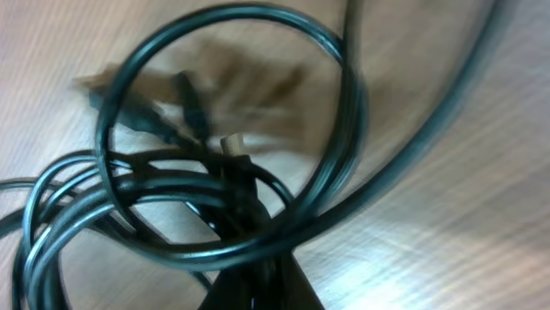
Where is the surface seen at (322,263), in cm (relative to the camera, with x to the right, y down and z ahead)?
(1.8, 4.1, 12.8)

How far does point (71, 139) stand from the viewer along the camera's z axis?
144 mm

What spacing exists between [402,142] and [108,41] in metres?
0.112

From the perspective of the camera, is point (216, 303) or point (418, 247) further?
point (418, 247)

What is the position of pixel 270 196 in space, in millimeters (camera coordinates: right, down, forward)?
(-2, 16, 125)

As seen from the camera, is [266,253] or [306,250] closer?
[266,253]

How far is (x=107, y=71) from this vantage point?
0.416ft

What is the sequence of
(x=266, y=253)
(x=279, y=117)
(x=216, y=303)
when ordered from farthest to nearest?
(x=279, y=117)
(x=266, y=253)
(x=216, y=303)

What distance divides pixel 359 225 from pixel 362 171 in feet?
0.068

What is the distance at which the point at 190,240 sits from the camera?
5.61 inches

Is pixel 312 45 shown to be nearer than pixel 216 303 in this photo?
No

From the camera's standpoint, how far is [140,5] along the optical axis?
114 mm

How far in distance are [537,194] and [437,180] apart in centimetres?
2.7

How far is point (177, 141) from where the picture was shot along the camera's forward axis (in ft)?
0.392

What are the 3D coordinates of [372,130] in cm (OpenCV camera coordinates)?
(3.1, -0.8, 10.6)

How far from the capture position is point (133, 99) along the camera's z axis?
0.399 ft

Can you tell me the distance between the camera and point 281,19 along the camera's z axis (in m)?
0.101

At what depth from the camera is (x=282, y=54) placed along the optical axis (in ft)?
0.348

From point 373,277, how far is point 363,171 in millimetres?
42

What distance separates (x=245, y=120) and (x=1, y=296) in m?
0.207

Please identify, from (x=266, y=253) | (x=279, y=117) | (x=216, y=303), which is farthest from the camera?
(x=279, y=117)

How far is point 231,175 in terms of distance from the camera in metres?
0.097

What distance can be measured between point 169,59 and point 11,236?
14.9cm
